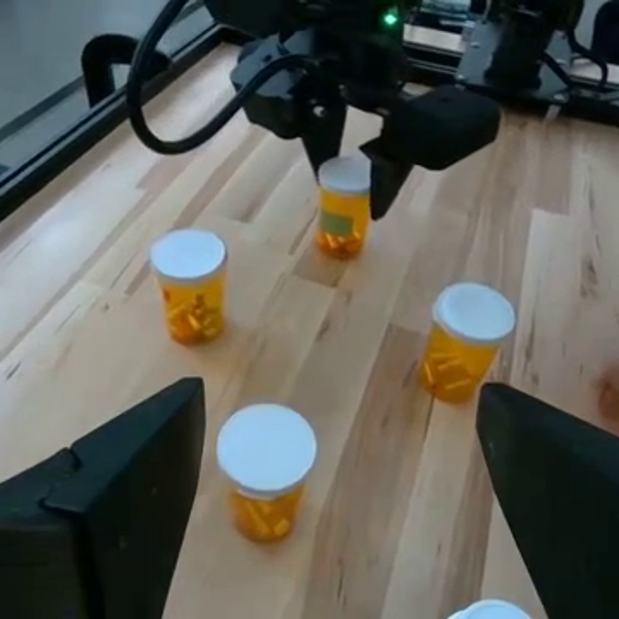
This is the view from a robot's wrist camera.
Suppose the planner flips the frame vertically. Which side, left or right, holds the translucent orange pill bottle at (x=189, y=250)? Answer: Left.
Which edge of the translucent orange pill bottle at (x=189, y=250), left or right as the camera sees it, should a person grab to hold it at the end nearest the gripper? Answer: Right.
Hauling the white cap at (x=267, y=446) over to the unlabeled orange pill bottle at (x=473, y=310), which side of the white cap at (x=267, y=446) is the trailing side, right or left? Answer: Left.
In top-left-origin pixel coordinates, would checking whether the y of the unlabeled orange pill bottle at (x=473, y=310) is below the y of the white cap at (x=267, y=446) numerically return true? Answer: Yes.
